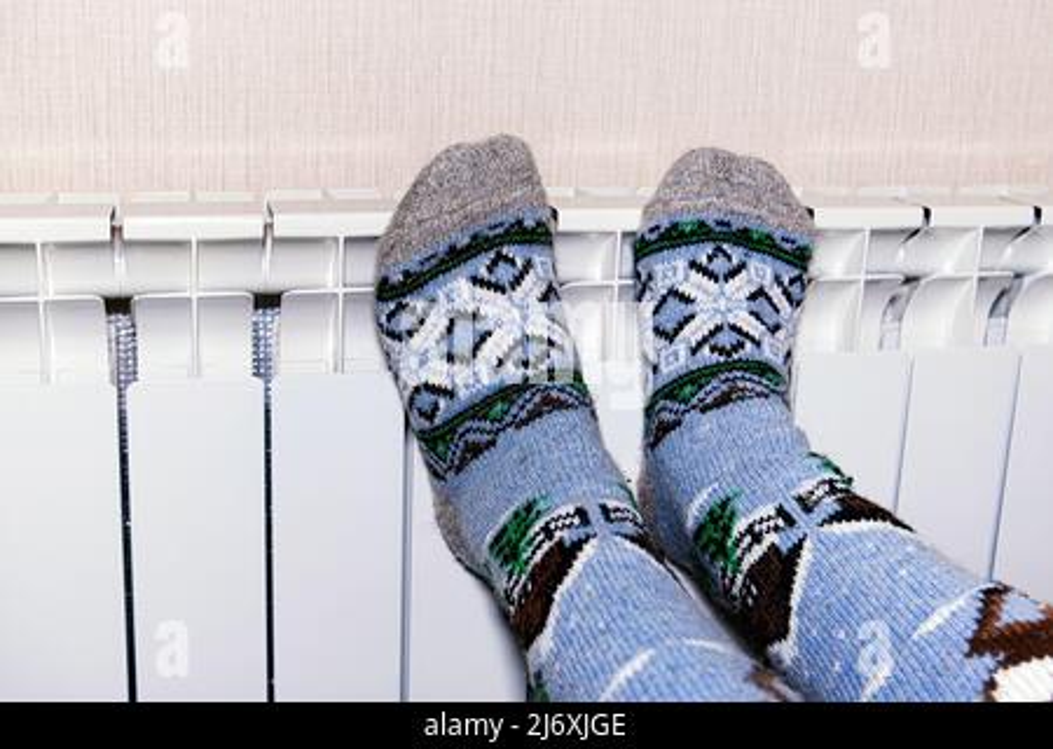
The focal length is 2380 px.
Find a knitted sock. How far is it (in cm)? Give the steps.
Position in the image: (532, 445)
Edge pixels: (420, 179), (639, 698)
Apparent size = sqrt((639 - 420)^2 + (698 - 179)^2) = 563 px
Physical size ≈ 31.0 cm
Distance = focal length * physical size / apparent size = 2380 * 31.0 / 563 = 131.0 cm
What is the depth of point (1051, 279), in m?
1.375
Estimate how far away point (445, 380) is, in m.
1.317
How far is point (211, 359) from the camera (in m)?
1.280
